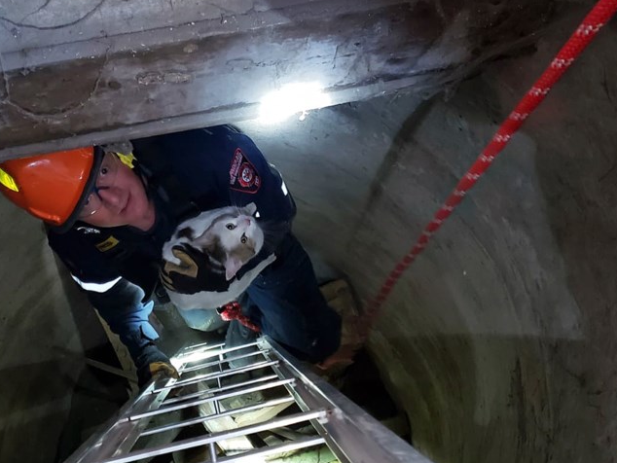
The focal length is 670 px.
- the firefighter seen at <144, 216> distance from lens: 5.6 feet.
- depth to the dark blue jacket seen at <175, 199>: 5.6 feet.
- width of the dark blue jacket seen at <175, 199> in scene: 1.8 feet.
